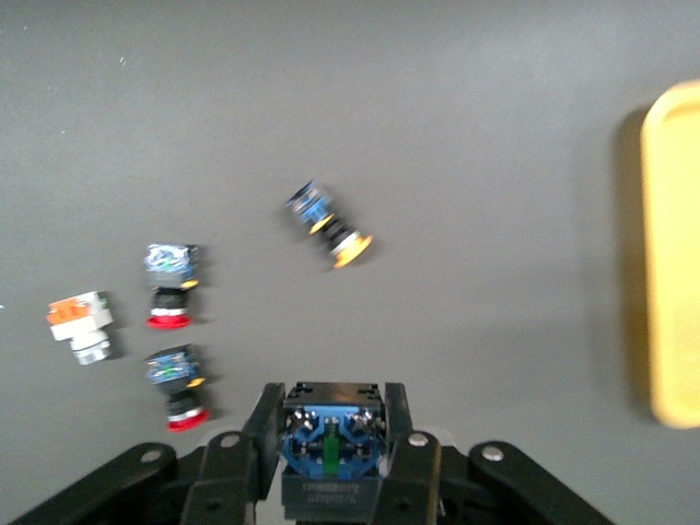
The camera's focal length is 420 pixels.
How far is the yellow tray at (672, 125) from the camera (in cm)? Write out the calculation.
Physical size ≈ 32.5 cm
Edge pixels: (670, 90), (670, 426)
Size in the image = 426 - 90 = 336 px
Depth = focal length * physical size / size in the image = 420 * 32.5 / 336 = 40.6 cm
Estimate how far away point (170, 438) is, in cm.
43.0
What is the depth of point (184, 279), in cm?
38.4
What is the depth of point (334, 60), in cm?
38.5
